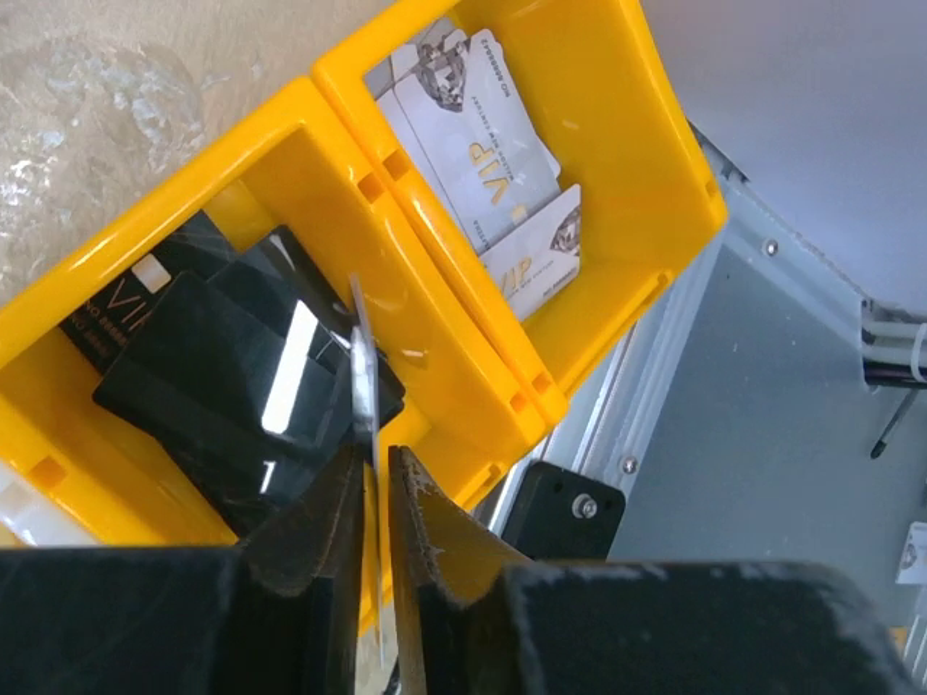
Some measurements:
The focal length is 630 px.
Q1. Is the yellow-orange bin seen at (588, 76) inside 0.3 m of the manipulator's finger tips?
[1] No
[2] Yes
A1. 2

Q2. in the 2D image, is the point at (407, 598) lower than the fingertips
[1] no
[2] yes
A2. 2

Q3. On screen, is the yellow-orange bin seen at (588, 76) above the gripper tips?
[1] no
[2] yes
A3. 2

